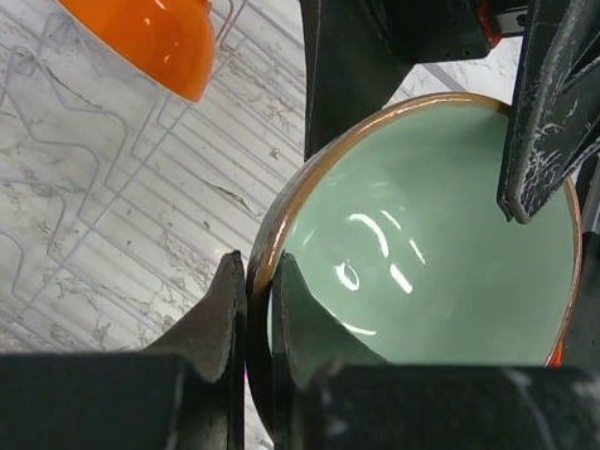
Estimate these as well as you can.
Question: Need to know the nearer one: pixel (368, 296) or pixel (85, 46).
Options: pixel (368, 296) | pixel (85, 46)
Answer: pixel (368, 296)

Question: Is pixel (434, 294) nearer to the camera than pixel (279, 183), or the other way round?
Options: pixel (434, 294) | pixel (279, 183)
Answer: pixel (434, 294)

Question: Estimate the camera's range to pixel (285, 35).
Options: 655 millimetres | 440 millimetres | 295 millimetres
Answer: 440 millimetres

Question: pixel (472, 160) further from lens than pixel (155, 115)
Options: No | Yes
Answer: No

